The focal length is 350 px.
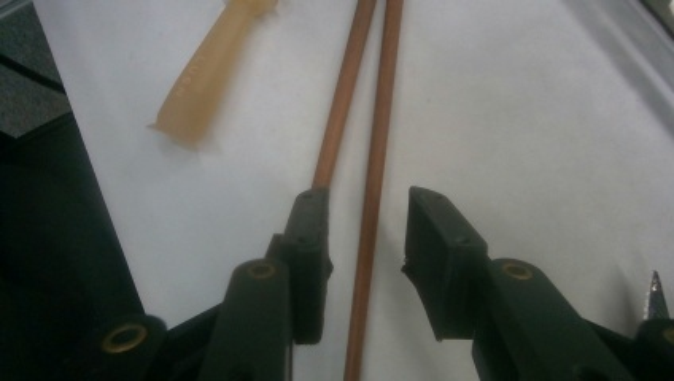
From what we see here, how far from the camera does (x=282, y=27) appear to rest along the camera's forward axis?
15.6 centimetres

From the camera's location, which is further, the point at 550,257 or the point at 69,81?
the point at 69,81

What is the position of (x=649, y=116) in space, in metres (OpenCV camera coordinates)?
(0.124, -0.029, 0.136)

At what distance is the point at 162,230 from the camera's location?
0.478 ft

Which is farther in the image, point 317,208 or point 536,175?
point 536,175

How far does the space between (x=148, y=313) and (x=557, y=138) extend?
0.180 m

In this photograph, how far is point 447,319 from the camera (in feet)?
0.247

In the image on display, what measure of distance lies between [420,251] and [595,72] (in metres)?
0.118

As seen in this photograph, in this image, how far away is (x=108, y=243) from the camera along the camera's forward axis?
189 millimetres

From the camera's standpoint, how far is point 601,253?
5.09 inches

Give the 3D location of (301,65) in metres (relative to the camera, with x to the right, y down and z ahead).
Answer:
(-0.016, -0.055, 0.152)

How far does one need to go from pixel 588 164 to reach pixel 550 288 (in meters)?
0.097

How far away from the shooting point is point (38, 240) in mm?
184

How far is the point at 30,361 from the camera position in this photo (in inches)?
5.95

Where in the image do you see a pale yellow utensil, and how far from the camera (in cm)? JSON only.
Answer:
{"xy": [209, 75], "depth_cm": 14.3}

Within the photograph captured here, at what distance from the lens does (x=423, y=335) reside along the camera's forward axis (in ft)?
0.427

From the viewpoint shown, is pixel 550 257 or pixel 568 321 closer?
pixel 568 321

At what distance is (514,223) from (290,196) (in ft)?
0.293
